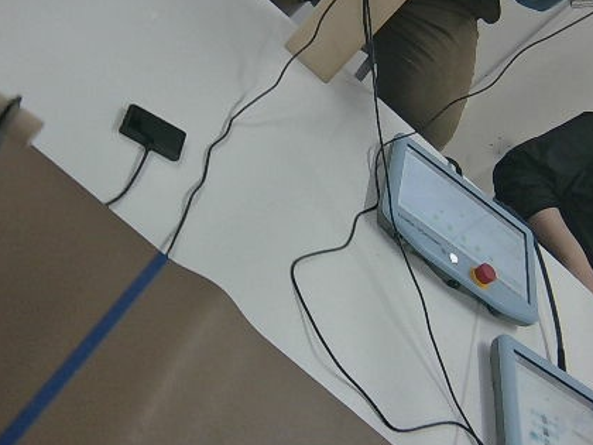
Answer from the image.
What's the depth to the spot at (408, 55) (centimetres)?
Roughly 125.4 cm.
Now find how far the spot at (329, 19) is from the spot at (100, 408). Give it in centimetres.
Roughly 74.5 cm.
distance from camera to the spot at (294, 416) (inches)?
Roughly 19.9 in.
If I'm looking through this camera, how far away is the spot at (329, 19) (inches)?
Roughly 39.2 in.
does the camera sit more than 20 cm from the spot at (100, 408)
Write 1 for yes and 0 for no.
1
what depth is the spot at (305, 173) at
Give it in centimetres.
Roughly 88.7 cm.
